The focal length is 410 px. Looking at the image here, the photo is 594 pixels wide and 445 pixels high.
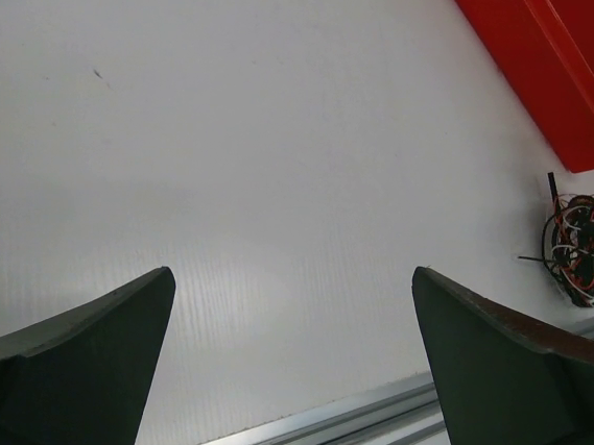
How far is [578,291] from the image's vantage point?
561mm

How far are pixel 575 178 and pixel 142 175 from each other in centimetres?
66.4

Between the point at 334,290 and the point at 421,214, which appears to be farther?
the point at 421,214

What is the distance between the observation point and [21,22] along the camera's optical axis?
0.916ft

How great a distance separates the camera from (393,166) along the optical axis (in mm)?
435

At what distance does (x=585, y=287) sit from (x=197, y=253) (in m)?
0.543

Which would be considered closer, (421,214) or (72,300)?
(72,300)

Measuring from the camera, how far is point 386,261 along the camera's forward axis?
0.405 metres

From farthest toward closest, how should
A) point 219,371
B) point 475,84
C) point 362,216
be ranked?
1. point 475,84
2. point 362,216
3. point 219,371

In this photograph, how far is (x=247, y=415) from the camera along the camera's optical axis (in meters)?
0.304

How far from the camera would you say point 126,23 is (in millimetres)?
318

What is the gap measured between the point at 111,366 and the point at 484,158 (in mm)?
522

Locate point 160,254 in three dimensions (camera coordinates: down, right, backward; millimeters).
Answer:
(24, -100, -293)

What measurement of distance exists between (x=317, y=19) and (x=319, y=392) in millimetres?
363

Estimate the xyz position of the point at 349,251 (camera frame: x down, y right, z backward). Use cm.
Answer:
(2.8, 4.6, -38.3)

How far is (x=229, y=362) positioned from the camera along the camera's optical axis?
0.996 ft

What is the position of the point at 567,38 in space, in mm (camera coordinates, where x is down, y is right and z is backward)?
(-333, 487, -747)

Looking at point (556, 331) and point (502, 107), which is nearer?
point (556, 331)

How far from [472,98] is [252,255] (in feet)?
1.274

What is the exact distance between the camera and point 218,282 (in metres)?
0.312

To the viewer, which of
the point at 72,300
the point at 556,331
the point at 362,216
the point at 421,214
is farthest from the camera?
the point at 421,214

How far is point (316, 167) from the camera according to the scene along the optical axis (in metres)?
0.383

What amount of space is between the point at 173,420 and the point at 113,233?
13.6cm
